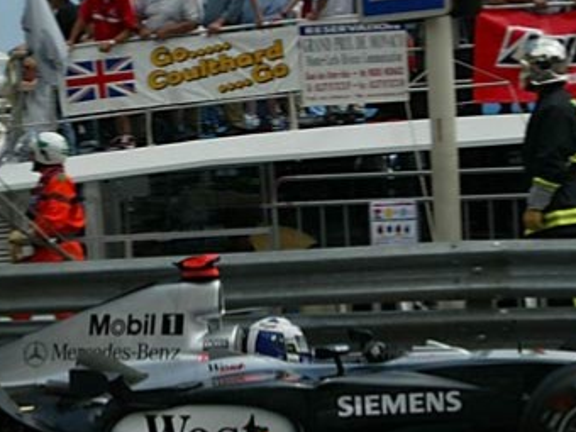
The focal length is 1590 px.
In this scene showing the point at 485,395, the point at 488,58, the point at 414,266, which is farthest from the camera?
the point at 488,58

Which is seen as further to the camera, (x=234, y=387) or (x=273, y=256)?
(x=273, y=256)

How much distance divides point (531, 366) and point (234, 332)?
120cm

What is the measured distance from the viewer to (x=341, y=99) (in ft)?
34.7

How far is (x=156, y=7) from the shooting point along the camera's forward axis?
11.9 meters

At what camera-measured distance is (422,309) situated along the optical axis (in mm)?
7467

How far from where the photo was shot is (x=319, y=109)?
476 inches

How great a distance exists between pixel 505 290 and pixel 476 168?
4371mm

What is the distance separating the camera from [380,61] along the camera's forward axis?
1048cm

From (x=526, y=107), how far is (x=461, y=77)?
54 cm

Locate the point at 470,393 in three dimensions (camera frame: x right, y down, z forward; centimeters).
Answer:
(68, 67, 601)

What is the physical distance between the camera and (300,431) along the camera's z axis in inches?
239

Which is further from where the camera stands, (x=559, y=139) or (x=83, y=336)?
(x=559, y=139)

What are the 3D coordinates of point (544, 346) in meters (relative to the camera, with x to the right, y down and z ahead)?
(1.17, 0.59, 7.29)

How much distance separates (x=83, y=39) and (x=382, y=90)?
2.81 metres

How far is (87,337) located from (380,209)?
10.6 feet

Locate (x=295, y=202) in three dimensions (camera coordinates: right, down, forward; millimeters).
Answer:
(55, -98, 11432)

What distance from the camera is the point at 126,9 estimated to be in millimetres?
11950

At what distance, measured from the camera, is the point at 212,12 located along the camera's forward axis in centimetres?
1199

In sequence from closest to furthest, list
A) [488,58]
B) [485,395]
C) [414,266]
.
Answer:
[485,395] < [414,266] < [488,58]

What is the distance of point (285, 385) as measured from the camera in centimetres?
611

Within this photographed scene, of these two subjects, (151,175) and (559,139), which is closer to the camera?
(559,139)

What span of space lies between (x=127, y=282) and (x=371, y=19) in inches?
74.3
